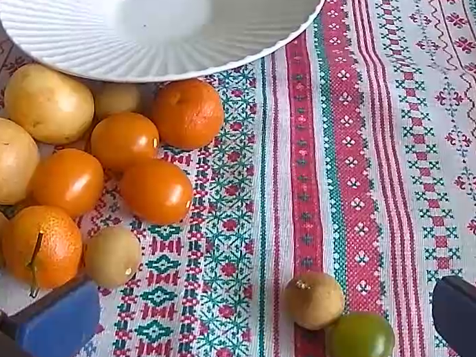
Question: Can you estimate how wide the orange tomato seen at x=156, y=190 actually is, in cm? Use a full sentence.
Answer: A gripper closing on the orange tomato seen at x=156, y=190 needs an opening of about 3.5 centimetres.

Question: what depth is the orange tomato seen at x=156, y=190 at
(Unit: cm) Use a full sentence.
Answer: The distance from the camera to the orange tomato seen at x=156, y=190 is 23.6 centimetres.

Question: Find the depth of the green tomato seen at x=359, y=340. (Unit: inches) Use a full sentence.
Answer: The range from the camera to the green tomato seen at x=359, y=340 is 7.9 inches.

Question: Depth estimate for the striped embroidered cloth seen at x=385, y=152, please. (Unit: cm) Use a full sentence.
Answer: In camera coordinates, the striped embroidered cloth seen at x=385, y=152 has a depth of 28.5 centimetres.

